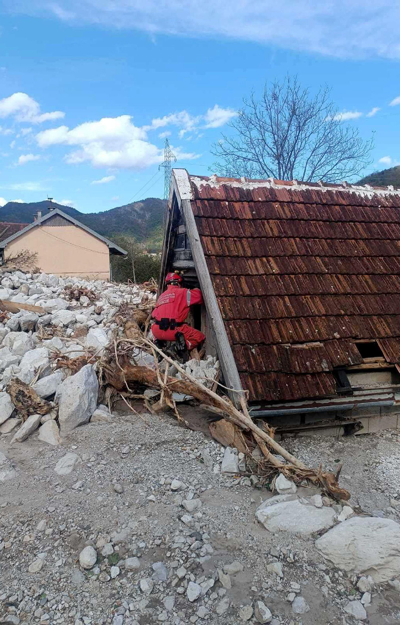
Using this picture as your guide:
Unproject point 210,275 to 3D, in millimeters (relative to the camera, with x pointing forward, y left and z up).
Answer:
(5387, -139, 503)

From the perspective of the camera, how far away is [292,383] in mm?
4582

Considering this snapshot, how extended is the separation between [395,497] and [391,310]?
8.47 feet

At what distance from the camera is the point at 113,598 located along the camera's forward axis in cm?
269

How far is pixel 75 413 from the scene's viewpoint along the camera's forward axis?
15.8 feet

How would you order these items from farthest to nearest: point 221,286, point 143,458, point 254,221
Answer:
1. point 254,221
2. point 221,286
3. point 143,458

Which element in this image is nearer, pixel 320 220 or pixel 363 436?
pixel 363 436

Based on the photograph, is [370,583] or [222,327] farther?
[222,327]

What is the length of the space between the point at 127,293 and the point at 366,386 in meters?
10.6

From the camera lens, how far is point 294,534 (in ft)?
10.6

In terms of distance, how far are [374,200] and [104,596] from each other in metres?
7.25

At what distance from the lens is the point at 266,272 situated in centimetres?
564

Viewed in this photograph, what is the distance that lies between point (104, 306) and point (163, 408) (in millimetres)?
6416

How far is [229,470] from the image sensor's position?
13.4 ft

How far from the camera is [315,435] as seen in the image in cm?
517

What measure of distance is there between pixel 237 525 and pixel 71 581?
1356 mm

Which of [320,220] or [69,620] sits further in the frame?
[320,220]

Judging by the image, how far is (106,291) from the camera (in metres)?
14.8

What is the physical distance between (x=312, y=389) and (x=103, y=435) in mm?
2535

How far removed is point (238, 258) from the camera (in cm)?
571

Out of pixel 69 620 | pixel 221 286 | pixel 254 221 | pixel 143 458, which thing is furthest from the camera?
pixel 254 221

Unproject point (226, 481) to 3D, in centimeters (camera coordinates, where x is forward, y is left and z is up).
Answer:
(393, -27, -170)

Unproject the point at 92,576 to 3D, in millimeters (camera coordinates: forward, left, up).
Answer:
(2859, 785, -1931)
